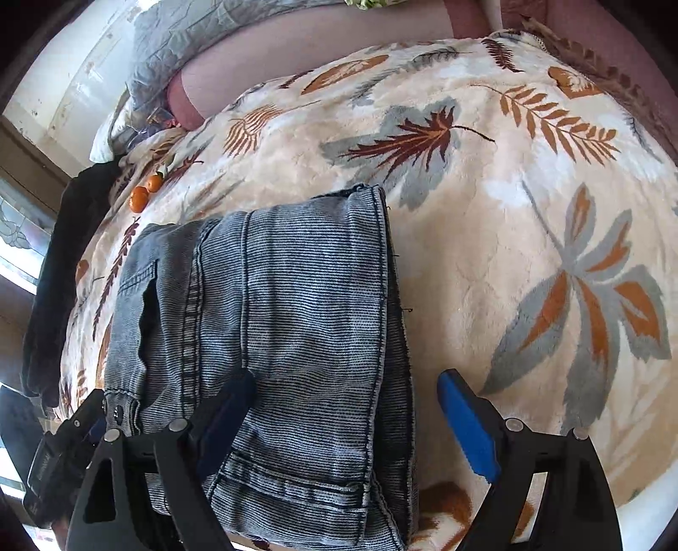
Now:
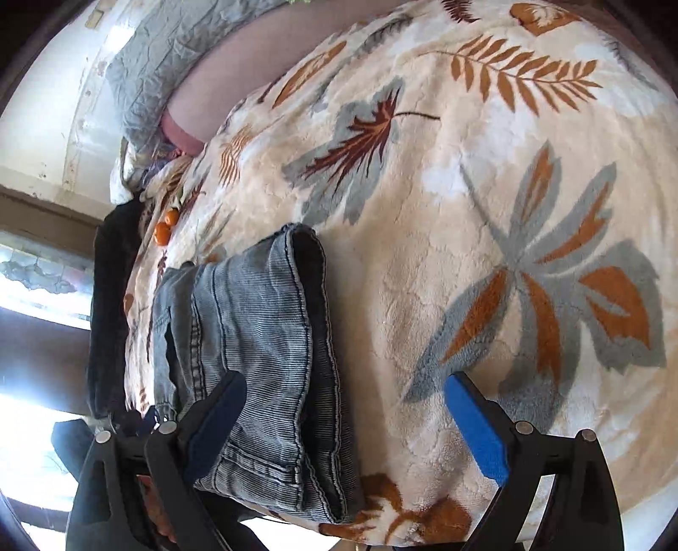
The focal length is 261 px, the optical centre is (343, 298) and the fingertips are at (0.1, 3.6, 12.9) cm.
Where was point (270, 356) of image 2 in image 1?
[318, 335]
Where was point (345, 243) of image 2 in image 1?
[402, 227]
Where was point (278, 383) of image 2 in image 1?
[329, 371]
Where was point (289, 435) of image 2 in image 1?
[355, 439]
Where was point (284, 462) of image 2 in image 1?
[341, 479]
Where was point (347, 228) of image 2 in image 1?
[405, 213]
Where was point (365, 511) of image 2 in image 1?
[415, 533]
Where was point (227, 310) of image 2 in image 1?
[263, 267]
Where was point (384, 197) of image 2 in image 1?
[451, 191]
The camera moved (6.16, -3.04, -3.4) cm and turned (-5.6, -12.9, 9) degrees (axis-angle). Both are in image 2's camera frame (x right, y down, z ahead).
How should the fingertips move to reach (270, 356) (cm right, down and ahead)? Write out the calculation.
In image 1: (318, 335)
Lens distortion: small
With the camera's turn undone = (318, 335) rotated by (5.6, 12.9, -9) degrees = (381, 308)
Disparity in x = 381 − 270 = 111 px
Pixels from centre = 381 − 343 = 38 px
Depth = (focal length × move right − pixels from centre × move ahead) / disparity = (261 × 6.16 − 38 × (-3.4)) / 111 = (1607.76 − (-129.2)) / 111 = 1736.96 / 111 = 15.6 cm
Right of the camera ≈ -4.6 cm
Down from the camera ≈ 3.6 cm
From the fingertips = (right, down, depth) − fingertips = (-4.6, 3.6, 15.6) − (0.1, 3.6, 12.9) = (-4.7, 0.0, 2.7) cm
If I closed now, would that point be between the fingertips? no
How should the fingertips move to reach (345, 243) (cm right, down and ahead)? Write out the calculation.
In image 1: (402, 227)
Lens distortion: small
With the camera's turn undone = (402, 227) rotated by (5.6, 12.9, -9) degrees = (456, 178)
Disparity in x = 456 − 345 = 111 px
Pixels from centre = 456 − 343 = 113 px
Depth = (focal length × move right − pixels from centre × move ahead) / disparity = (261 × 6.16 − 113 × (-3.4)) / 111 = (1607.76 − (-384.2)) / 111 = 1991.96 / 111 = 17.9 cm
Right of the camera = (x − centre x) × depth / focal length = (345 − 343) × 17.9 / 261 = 0.1 cm
Down from the camera = (y − centre y) × depth / focal length = (243 − 298) × 17.9 / 261 = -3.8 cm
From the fingertips = (right, down, depth) − fingertips = (0.1, -3.8, 17.9) − (0.1, 3.6, 12.9) = (0.0, -7.4, 5.0) cm
If I closed now, would that point be between the fingertips? no
